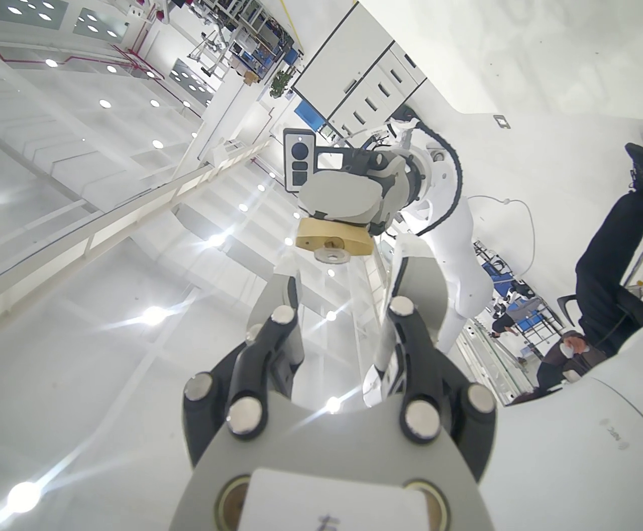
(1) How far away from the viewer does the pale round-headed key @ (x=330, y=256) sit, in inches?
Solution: around 6.3in
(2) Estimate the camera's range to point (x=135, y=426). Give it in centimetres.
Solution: around 253.5cm
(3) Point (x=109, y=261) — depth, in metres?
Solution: around 3.075m
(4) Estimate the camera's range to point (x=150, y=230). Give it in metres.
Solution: around 3.628m
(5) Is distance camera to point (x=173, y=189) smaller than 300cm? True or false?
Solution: false
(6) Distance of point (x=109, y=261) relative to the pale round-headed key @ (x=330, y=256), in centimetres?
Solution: around 413.1cm
